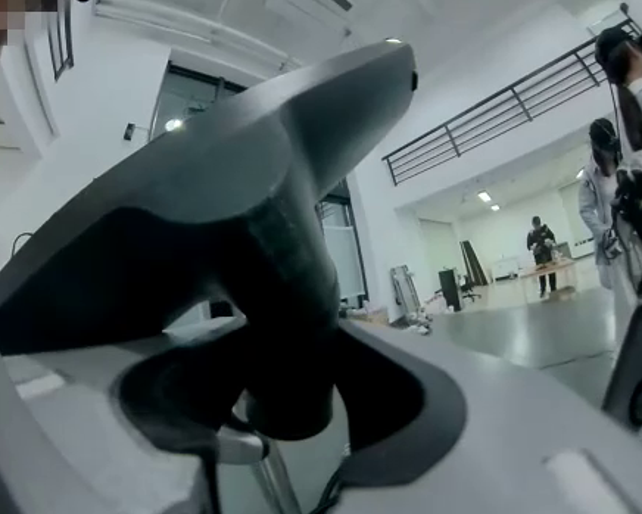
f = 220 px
Given the spot at 145,137 and the spot at 354,226, return the one closer to the camera. Answer in a sentence.
Depth-wise, of the spot at 145,137 and the spot at 354,226, the nearer is the spot at 145,137.
The spot at 109,115: more than 0.7 meters from the lens or not? (Y/N)
Y
What depth does the camera see the spot at 439,145 at? Tell me briefly.
The depth at the spot at 439,145 is 4.05 meters.
Which of the spot at 114,81 and the spot at 396,246 is at the front, depth-wise? Answer in a sentence.
Of the spot at 114,81 and the spot at 396,246, the lower depth value goes to the spot at 114,81.
